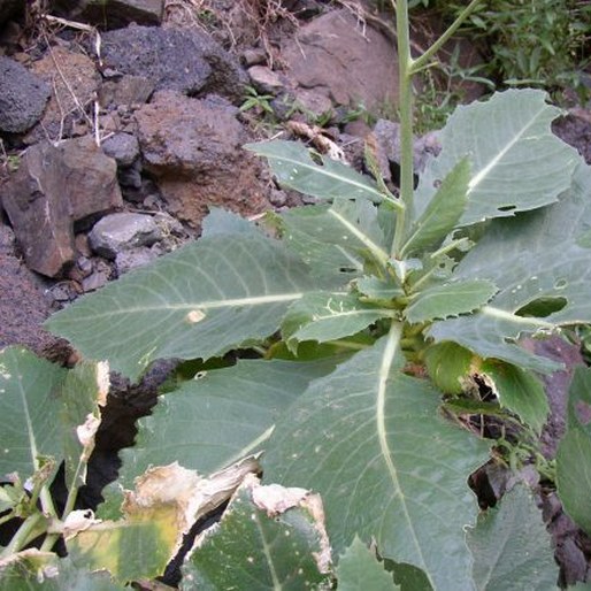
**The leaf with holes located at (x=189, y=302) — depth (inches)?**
about 44.7 in

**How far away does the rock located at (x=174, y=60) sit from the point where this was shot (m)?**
about 1.483 m

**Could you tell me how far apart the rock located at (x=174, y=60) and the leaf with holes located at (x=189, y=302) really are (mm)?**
about 460 mm

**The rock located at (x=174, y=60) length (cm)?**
about 18.2 cm

